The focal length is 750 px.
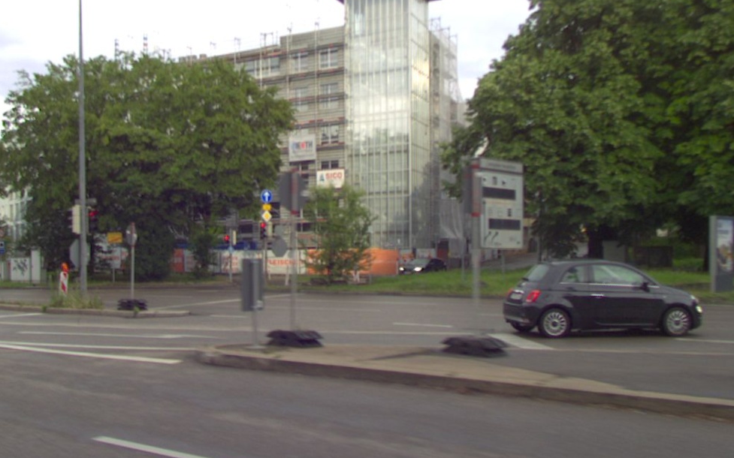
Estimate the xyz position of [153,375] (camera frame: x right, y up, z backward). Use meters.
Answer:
(-2.75, -1.83, -9.30)

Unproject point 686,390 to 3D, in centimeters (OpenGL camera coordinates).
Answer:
(294, -149, -761)

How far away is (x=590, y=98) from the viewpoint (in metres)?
37.2

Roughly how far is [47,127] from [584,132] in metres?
30.7

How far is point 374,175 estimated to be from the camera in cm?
6179

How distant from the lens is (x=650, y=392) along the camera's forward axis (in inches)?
297

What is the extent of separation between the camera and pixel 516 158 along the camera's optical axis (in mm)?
35479

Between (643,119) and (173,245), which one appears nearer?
(643,119)

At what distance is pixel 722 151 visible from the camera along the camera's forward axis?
35027mm

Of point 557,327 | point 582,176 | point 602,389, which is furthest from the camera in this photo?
point 582,176

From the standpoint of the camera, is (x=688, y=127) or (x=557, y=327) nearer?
(x=557, y=327)

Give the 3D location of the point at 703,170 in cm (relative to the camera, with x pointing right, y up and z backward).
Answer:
(1457, 248, -3635)

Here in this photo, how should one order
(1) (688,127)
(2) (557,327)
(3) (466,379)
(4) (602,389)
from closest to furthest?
(4) (602,389), (3) (466,379), (2) (557,327), (1) (688,127)

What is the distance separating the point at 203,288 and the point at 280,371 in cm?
3600

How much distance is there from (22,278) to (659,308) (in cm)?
4595

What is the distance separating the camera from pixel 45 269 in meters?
49.3

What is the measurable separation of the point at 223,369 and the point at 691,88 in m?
32.5

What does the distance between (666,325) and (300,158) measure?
1959 inches

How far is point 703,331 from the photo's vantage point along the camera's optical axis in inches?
656

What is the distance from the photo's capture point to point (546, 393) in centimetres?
758

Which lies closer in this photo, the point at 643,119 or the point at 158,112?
the point at 643,119

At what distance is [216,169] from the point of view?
44.7 meters

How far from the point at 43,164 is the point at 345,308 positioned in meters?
27.4
